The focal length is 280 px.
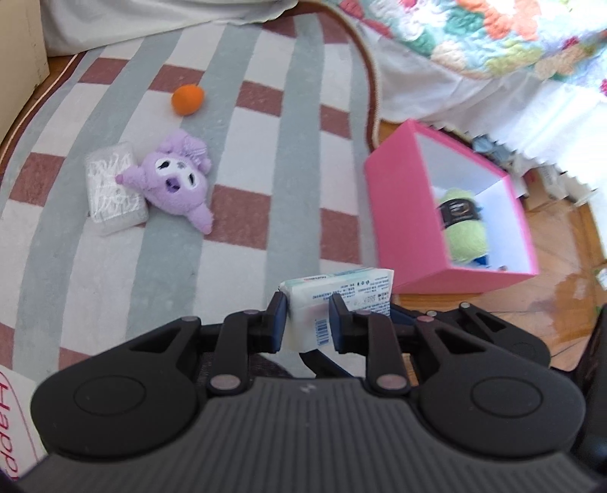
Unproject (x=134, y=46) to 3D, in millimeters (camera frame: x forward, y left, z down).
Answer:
(328, 288, -314)

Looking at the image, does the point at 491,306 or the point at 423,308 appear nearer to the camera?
the point at 423,308

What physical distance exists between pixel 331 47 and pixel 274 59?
0.10m

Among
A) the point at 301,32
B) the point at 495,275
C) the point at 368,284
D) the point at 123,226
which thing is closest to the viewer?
the point at 368,284

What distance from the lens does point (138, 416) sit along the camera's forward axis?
43 millimetres

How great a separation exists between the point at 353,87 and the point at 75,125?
0.45 meters

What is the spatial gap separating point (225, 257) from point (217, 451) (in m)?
0.25

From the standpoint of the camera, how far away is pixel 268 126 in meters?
0.37

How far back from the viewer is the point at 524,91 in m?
0.43

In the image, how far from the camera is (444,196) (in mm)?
419

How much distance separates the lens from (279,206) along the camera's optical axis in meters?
0.33

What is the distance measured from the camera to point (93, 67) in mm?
290

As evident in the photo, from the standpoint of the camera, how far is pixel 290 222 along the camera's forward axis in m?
0.33

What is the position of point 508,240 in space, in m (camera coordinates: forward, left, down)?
(0.428, -0.372, 0.012)

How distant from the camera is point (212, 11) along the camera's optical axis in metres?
0.36

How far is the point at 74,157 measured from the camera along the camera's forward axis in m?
0.24

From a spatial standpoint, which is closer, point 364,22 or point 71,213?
point 71,213

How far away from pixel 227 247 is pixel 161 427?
0.823ft

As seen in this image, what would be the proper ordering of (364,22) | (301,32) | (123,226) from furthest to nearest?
(301,32) > (364,22) > (123,226)

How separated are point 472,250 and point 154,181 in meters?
0.42

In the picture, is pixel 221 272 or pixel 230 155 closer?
pixel 221 272

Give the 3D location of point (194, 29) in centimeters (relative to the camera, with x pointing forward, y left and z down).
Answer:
(36.7, 19.3, -35.4)

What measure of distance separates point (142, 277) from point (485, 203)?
1.907ft
